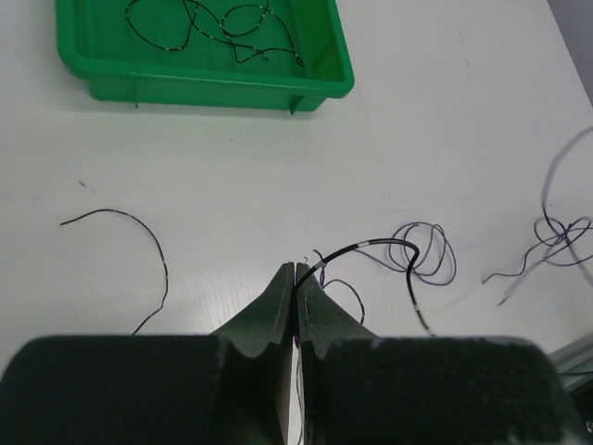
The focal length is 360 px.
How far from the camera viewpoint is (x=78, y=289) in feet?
0.891

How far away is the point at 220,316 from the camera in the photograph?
12.03 inches

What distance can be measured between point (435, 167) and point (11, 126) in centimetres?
42.9

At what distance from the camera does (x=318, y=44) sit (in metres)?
0.383

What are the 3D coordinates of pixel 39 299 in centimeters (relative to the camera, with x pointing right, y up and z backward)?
(-18.8, -5.2, -26.0)

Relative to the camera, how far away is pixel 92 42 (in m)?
0.320

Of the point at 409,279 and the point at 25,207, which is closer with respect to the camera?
the point at 25,207

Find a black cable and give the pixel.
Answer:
[387,241]

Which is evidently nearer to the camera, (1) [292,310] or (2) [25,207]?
(1) [292,310]

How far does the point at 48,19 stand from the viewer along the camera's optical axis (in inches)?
12.45

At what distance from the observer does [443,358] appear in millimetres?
32

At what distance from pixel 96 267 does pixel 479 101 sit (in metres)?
0.527

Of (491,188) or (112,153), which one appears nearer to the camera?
(112,153)

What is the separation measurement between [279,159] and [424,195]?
18.3 centimetres

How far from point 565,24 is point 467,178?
53.3 cm

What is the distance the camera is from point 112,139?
1.016ft

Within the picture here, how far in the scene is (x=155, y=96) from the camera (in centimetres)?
31.5

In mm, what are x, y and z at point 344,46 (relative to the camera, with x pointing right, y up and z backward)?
(45, 180, -360)
